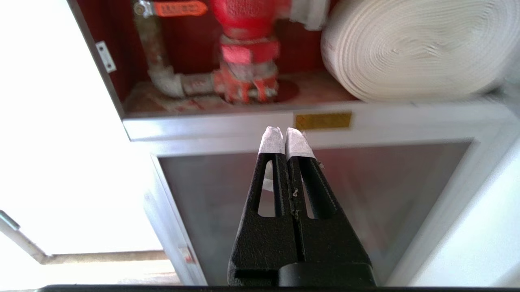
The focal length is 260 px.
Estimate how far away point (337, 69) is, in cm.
39.9
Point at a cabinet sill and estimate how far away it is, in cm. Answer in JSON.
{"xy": [203, 125], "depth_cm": 41.7}
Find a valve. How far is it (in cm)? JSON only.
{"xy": [248, 16], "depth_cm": 35.4}
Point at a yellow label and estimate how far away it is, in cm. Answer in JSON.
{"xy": [322, 120], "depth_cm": 41.5}
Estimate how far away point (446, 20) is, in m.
0.364
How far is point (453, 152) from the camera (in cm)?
46.9
